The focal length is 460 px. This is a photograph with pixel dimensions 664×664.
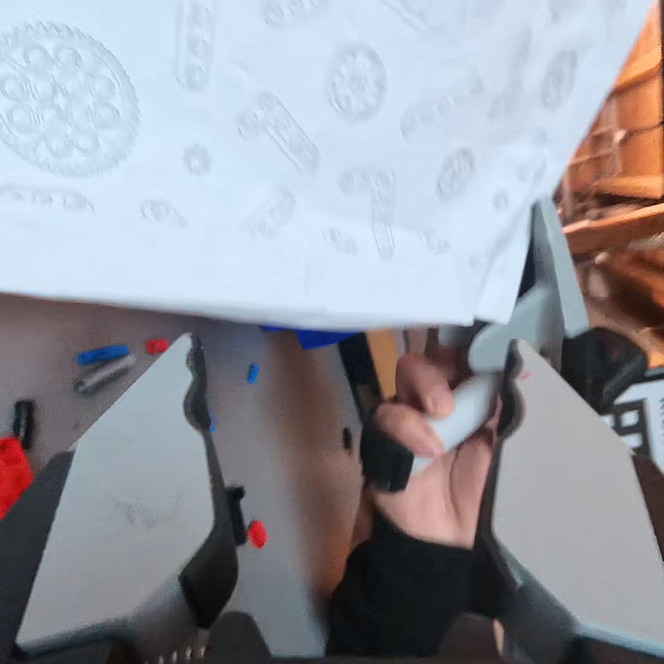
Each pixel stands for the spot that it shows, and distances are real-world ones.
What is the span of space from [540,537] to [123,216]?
0.384 ft

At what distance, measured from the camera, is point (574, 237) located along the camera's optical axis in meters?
3.55

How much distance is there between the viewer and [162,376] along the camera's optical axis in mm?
110

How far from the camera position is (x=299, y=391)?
1.317 feet

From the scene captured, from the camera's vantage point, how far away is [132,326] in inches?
8.84

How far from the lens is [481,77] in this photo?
151 millimetres

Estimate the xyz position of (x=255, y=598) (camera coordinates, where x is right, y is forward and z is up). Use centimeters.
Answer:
(-4.5, 26.1, -16.0)

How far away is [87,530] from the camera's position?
7.2 cm

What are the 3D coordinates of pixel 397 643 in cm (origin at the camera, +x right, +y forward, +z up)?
(4.5, 29.1, -21.4)

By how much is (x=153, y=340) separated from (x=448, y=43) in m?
0.17

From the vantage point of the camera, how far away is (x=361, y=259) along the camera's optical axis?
0.509 ft

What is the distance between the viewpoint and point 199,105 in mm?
124

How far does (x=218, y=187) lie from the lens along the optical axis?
0.13 metres

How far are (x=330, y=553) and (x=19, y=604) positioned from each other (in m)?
0.37

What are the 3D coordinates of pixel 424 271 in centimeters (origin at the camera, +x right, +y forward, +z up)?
(3.4, 16.9, 2.1)
